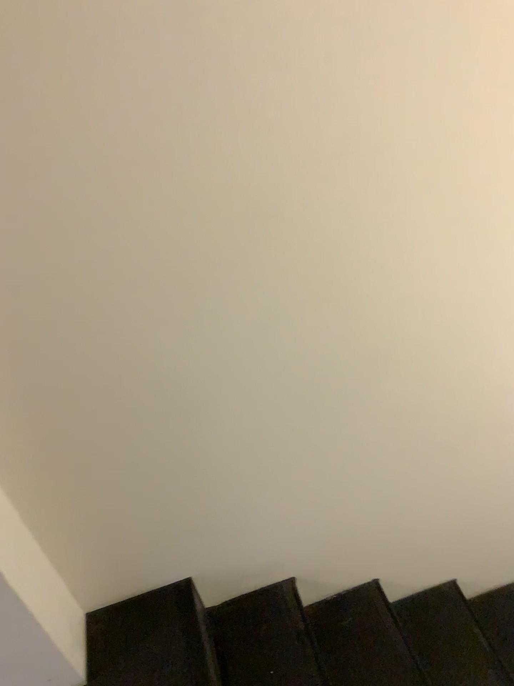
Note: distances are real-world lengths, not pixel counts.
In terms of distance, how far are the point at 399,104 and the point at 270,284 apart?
399 mm

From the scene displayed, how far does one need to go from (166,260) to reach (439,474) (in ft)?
3.42

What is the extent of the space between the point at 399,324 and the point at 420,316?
53mm

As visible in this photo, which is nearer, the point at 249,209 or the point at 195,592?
the point at 249,209

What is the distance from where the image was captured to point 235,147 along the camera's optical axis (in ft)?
3.19

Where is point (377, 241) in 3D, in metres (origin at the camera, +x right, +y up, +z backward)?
(0.24, 0.20, -1.15)

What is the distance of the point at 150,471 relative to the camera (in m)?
1.32

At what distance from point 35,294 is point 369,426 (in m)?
0.85

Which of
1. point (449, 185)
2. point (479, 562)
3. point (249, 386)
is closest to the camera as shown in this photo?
point (449, 185)

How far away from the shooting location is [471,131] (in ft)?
3.53

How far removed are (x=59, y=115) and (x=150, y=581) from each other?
1189 mm

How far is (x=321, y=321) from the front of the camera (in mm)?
1222

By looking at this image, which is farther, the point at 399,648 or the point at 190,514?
the point at 399,648

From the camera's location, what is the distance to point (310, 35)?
2.98ft

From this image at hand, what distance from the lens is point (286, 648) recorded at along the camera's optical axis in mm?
1516

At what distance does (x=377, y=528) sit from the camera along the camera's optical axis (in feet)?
5.54

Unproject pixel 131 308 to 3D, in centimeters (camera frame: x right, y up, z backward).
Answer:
(-24, 6, -108)

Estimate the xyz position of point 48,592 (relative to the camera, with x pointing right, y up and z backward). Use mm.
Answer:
(-479, -573, -1304)

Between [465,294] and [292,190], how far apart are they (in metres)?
0.51

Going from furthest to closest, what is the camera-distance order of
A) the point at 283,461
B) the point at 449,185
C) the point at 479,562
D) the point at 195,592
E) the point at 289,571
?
the point at 479,562, the point at 289,571, the point at 195,592, the point at 283,461, the point at 449,185

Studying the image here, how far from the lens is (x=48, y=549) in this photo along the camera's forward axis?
1365 millimetres

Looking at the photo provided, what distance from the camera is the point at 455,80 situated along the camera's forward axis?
3.33 ft

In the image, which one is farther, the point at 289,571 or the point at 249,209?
the point at 289,571
